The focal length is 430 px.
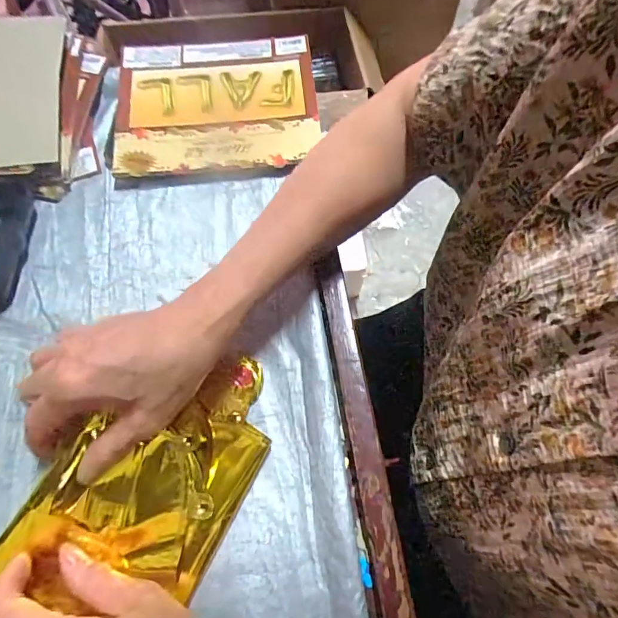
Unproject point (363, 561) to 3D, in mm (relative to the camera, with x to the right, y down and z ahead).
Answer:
(38, 174, 299)

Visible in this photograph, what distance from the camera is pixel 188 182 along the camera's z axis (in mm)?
404

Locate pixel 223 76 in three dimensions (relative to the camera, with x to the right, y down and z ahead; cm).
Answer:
(-8.7, -23.7, 43.4)

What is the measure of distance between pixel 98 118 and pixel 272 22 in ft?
3.064

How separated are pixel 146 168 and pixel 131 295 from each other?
0.122m

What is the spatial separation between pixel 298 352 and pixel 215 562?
0.155 m

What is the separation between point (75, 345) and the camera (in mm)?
286

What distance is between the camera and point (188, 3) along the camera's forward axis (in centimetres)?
129.1

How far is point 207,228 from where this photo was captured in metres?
0.387

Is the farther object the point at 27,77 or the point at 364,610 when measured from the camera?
the point at 27,77

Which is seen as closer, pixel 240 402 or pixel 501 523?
pixel 501 523

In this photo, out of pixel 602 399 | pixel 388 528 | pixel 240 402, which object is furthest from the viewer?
pixel 240 402

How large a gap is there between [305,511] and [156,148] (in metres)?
0.339

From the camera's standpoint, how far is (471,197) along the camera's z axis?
0.287 meters

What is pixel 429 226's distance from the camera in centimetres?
116.4

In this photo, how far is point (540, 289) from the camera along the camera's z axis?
0.227m

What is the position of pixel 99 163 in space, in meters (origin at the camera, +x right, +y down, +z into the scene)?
(-0.202, -0.140, 0.414)

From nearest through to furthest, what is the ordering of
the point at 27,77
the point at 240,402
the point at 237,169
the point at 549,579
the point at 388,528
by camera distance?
the point at 549,579 → the point at 388,528 → the point at 240,402 → the point at 237,169 → the point at 27,77

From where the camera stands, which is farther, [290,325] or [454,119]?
[290,325]

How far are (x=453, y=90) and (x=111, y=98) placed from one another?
344mm

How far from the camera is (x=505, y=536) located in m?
0.254

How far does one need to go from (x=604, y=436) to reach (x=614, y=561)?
0.050 metres

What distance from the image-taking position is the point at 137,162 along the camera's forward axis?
396 mm
